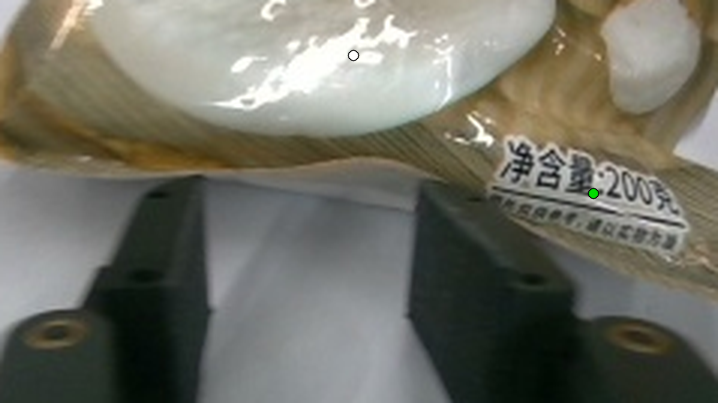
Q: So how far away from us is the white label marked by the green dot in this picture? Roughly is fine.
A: 10 centimetres
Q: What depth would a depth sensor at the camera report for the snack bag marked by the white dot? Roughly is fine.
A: 11 centimetres
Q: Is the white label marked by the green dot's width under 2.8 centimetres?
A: yes
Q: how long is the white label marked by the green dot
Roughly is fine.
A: 3 centimetres
